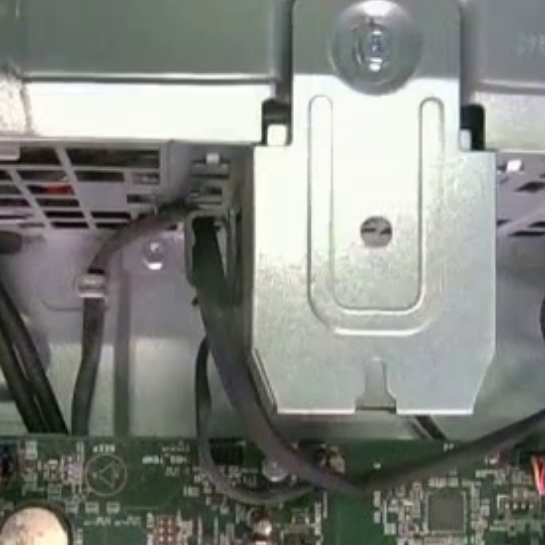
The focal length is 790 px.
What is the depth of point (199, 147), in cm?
16.0
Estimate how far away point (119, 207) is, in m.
0.212
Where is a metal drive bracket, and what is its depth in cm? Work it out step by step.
Pixel: (373, 191)
Edge pixels: (254, 193), (494, 193)
Size in the image = 494 − 254 = 240 px
Actual size ≈ 4.8 cm
Distance from the camera = focal length × actual size ÷ size in the image = 790 × 4.8 ÷ 240 = 15.8 cm
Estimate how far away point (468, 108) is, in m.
0.158
